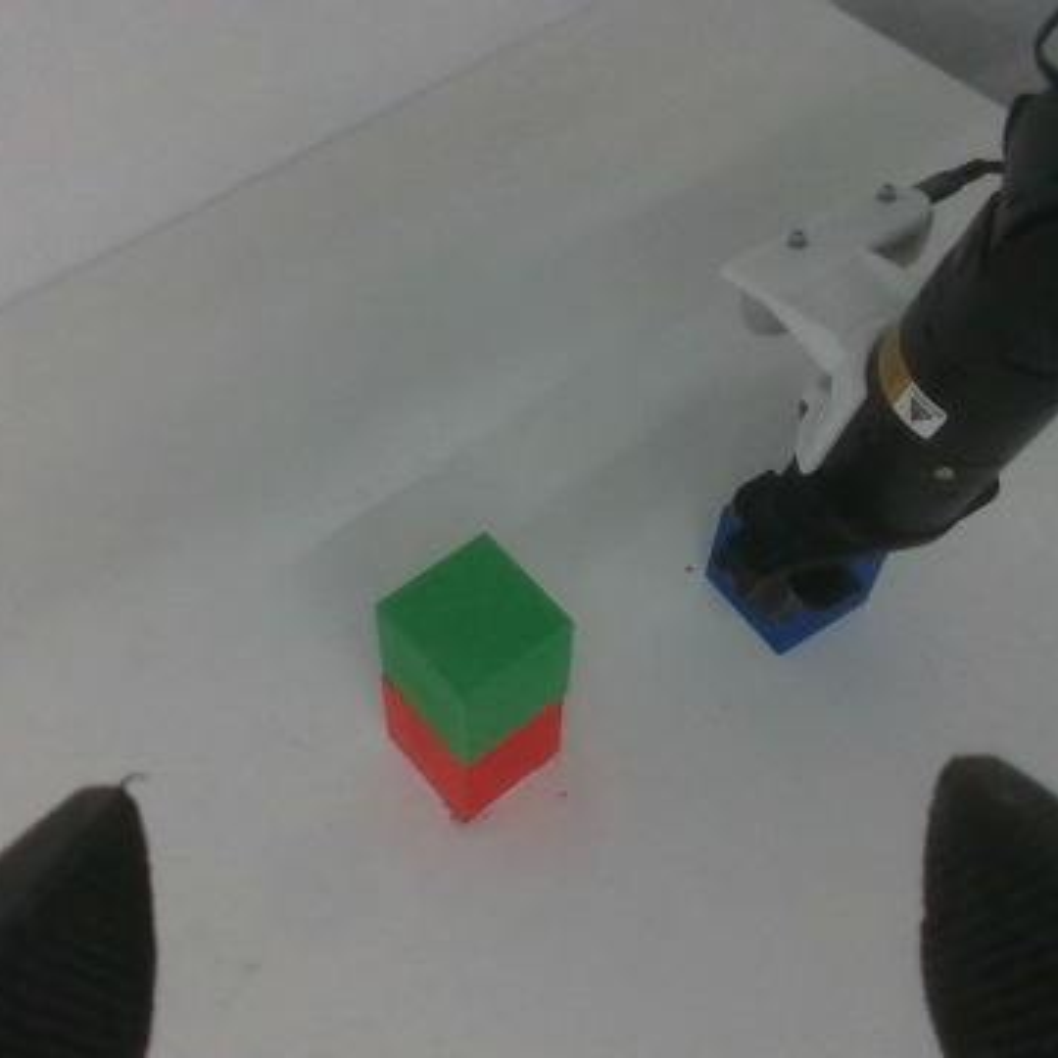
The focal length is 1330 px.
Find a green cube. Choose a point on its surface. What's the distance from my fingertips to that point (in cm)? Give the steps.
Where the fingertips would meet: pixel (540, 876), depth: about 11.9 cm
Green cube: pixel (474, 630), depth: about 45.7 cm
Forward = object depth - fingertip depth = 45.7 - 11.9 = 33.8 cm
Right of the fingertips: about -1.1 cm
Down from the fingertips: about 0.4 cm
Straight-line distance = sqrt(forward^2 + right^2 + down^2) = sqrt(33.8^2 + (-1.1)^2 + 0.4^2) = 33.8 cm
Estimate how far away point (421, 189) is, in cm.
76.4
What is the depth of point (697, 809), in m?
0.530
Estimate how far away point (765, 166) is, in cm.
76.4
